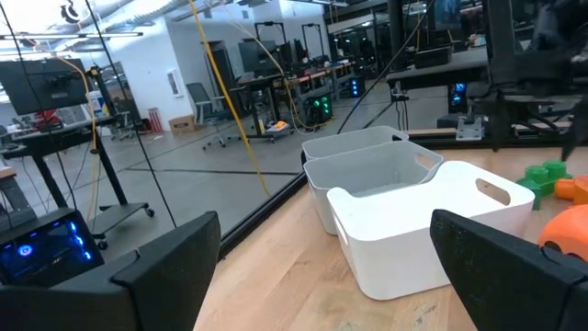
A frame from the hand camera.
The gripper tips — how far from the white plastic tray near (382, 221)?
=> I'd put it at 30.8 centimetres.
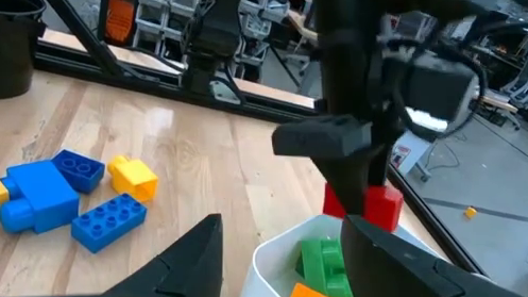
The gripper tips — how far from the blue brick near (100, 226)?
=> I'd put it at 25.6 centimetres.
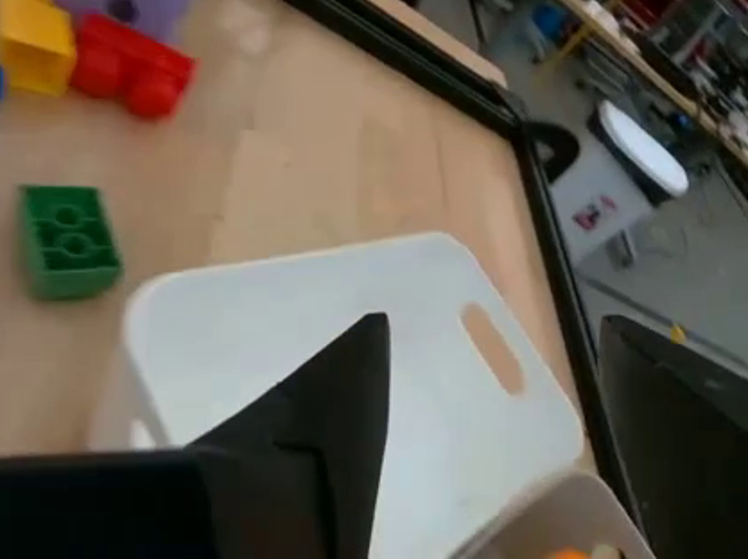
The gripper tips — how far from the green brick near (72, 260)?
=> I'd put it at 21.9 centimetres.
